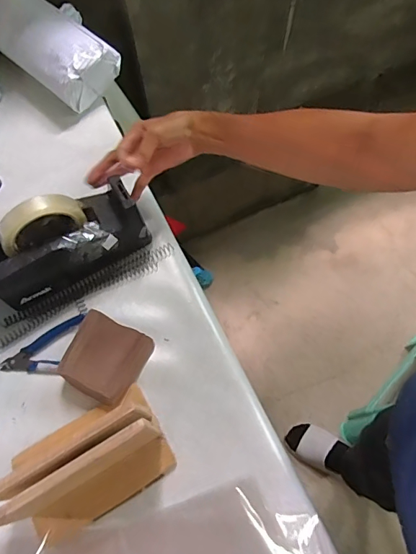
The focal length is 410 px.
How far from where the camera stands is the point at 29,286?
1.690ft

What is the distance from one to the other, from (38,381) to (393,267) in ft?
4.46

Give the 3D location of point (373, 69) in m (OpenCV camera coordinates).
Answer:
(0.553, -0.693, 1.364)

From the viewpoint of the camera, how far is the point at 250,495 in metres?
0.45

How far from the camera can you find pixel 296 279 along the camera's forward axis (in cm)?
150.3

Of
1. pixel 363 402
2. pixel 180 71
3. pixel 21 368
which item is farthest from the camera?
pixel 363 402

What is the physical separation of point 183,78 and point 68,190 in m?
0.53

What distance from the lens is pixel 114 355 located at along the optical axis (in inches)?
19.24

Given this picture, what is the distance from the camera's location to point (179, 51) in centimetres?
91.6

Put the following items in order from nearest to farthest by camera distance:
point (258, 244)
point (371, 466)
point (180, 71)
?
point (371, 466)
point (180, 71)
point (258, 244)

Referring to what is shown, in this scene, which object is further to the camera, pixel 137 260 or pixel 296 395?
pixel 296 395

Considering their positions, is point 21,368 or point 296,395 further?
point 296,395

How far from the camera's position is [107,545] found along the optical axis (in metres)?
0.44

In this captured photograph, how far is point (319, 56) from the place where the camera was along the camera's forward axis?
124.2 centimetres

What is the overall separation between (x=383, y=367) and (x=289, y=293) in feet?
1.23

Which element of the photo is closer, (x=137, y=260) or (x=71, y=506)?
(x=71, y=506)

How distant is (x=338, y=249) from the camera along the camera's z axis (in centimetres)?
155.2

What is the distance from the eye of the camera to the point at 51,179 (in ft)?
2.04

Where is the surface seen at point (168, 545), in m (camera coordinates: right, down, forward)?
(-0.042, 0.281, 0.444)

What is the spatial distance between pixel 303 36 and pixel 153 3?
529mm

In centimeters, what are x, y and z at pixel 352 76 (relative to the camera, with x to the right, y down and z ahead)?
(47.9, -66.6, 135.7)

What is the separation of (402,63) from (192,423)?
1.44m

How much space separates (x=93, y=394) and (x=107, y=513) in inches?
4.89
